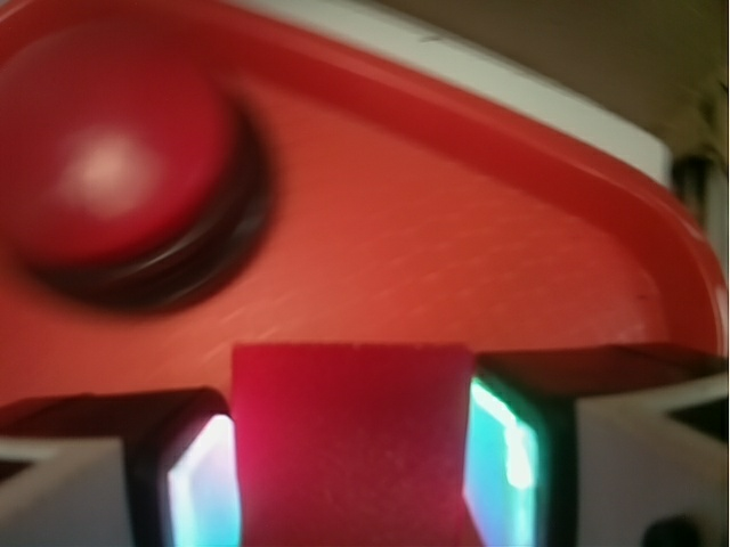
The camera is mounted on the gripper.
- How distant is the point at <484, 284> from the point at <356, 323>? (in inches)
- 1.7 inches
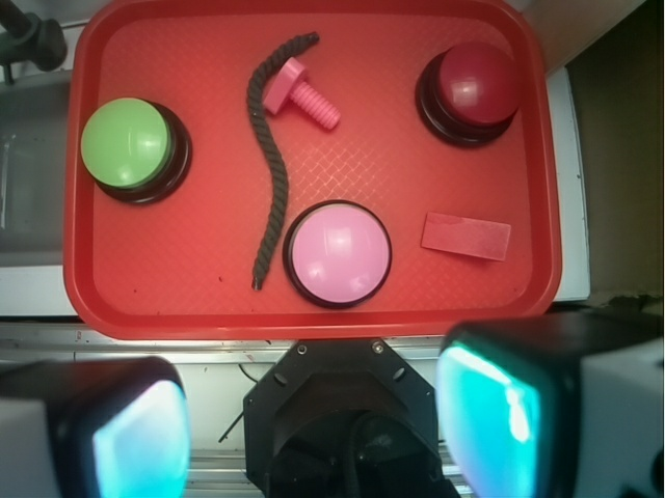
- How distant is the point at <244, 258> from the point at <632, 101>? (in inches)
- 13.5 inches
